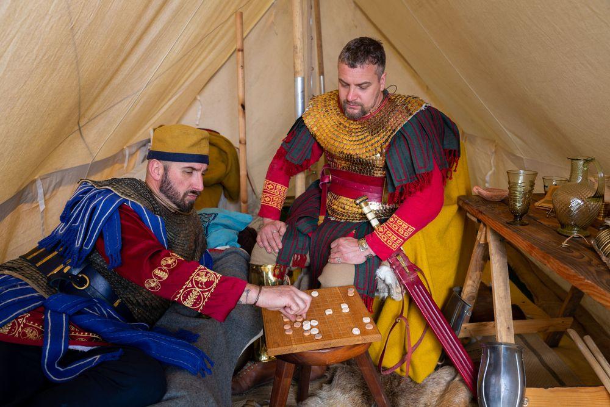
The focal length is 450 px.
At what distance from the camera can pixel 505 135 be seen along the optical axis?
8.23ft

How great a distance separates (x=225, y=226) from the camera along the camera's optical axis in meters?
2.48

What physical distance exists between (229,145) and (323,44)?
1053mm

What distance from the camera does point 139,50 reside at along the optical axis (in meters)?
1.82

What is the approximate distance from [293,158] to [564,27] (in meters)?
1.26

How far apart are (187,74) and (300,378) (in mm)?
1867

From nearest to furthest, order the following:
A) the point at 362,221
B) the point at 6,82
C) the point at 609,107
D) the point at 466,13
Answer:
the point at 6,82
the point at 609,107
the point at 466,13
the point at 362,221

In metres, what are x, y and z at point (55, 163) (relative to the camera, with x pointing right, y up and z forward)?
(-1.07, 0.17, 1.95)

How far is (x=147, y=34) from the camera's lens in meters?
1.78

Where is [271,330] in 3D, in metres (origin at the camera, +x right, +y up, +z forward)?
(-0.10, -0.39, 1.40)

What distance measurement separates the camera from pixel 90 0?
1.22m

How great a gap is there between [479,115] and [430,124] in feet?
2.87

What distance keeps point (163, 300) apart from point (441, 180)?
125 centimetres

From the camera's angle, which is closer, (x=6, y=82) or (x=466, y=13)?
(x=6, y=82)

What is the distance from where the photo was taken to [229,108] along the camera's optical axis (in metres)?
3.42

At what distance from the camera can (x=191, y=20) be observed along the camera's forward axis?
2.07 m

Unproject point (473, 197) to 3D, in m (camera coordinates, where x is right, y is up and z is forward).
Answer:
(0.78, 0.03, 2.11)

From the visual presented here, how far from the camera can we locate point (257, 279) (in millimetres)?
2059

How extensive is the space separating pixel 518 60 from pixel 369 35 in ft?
5.90

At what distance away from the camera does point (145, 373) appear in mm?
1257

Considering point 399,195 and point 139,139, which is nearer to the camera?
point 399,195

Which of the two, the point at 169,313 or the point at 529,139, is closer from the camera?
the point at 169,313

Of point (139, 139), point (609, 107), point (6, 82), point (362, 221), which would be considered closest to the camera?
point (6, 82)
